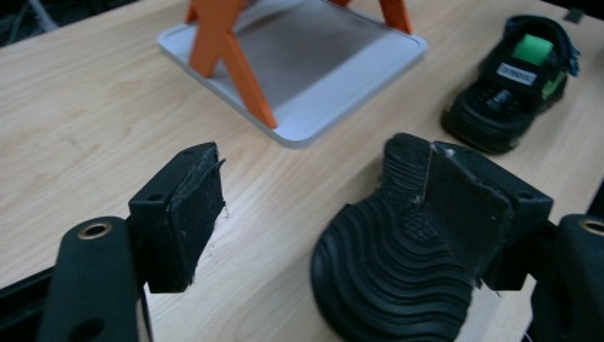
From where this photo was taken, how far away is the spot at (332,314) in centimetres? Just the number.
19.6
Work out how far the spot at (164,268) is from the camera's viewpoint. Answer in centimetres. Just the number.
7.6
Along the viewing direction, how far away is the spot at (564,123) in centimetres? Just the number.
32.1
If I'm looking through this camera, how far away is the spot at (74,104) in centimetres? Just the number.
32.9
